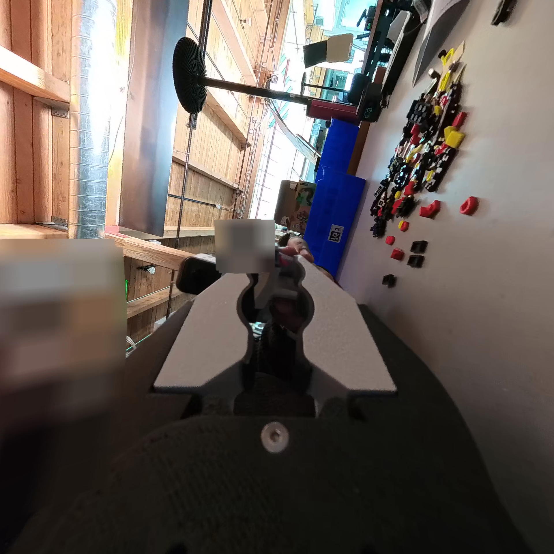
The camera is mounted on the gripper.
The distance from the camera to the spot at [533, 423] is 7 centimetres.
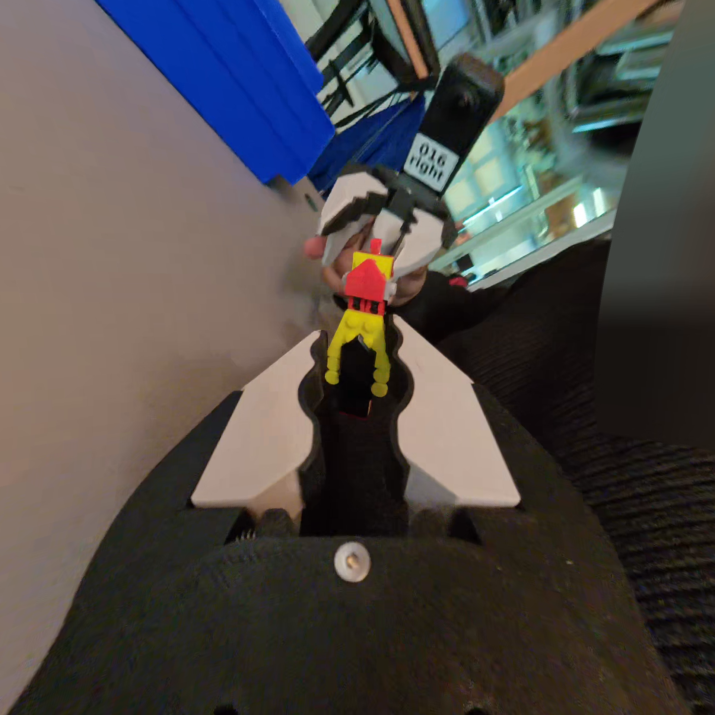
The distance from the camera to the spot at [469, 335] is 27 centimetres.
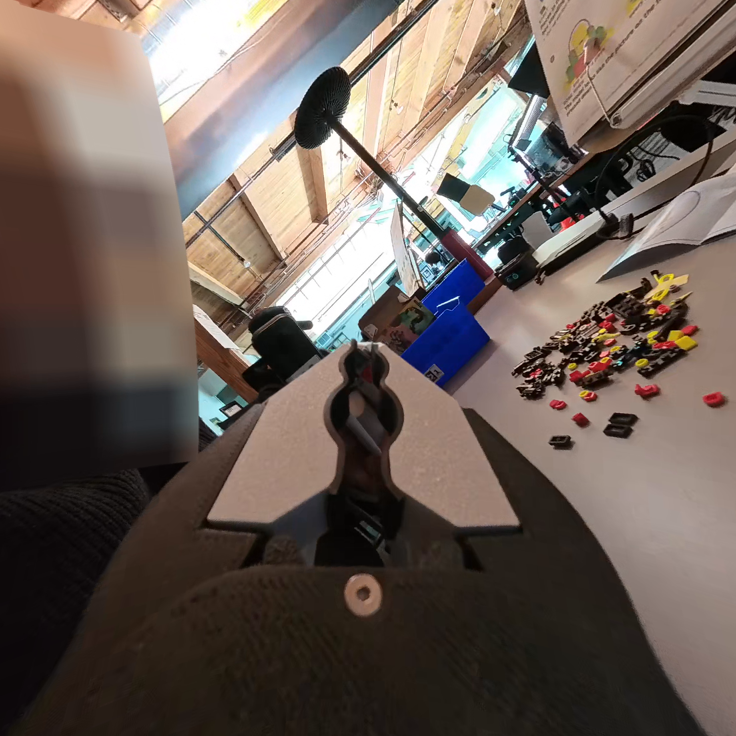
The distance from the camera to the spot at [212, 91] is 229 centimetres.
